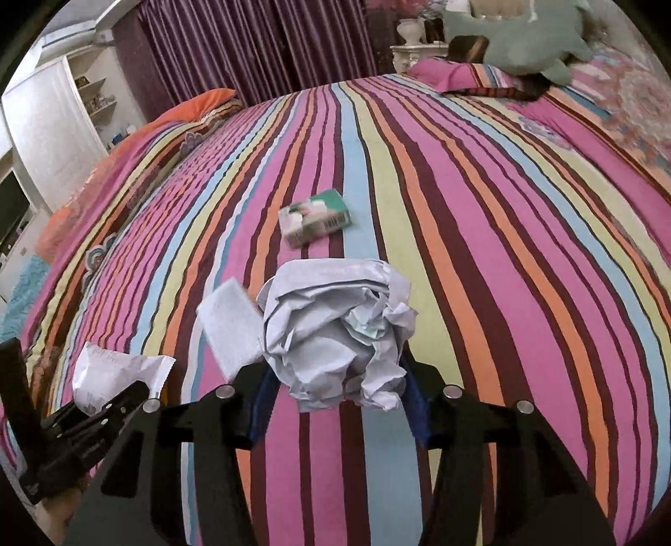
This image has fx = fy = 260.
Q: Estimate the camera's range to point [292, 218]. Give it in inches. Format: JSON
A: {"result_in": 10.1}
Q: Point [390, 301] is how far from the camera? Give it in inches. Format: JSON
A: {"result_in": 3.5}
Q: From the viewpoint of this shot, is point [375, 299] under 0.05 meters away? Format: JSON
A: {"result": false}
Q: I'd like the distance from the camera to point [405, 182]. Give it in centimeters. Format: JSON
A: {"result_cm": 29.0}
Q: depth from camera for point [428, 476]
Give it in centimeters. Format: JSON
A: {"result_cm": 11.2}
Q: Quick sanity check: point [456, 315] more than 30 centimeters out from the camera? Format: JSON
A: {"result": false}
